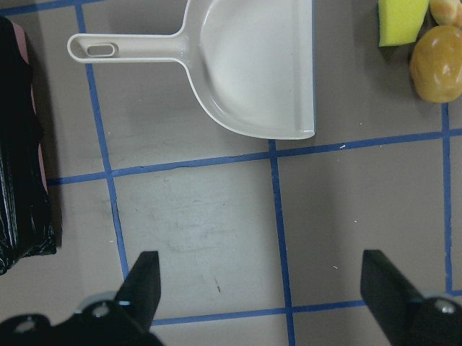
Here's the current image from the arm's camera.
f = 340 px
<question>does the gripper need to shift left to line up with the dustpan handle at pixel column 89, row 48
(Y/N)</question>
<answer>Y</answer>
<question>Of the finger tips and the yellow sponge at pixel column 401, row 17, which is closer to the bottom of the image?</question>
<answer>The finger tips</answer>
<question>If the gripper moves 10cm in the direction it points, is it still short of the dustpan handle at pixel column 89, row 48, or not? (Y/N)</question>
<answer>Y</answer>
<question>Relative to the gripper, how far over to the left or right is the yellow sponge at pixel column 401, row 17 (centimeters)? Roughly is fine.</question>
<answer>Right: 19cm</answer>
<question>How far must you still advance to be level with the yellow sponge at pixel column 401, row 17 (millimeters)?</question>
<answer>Approximately 308mm</answer>
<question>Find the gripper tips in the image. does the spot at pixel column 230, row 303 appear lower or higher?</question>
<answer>Lower</answer>
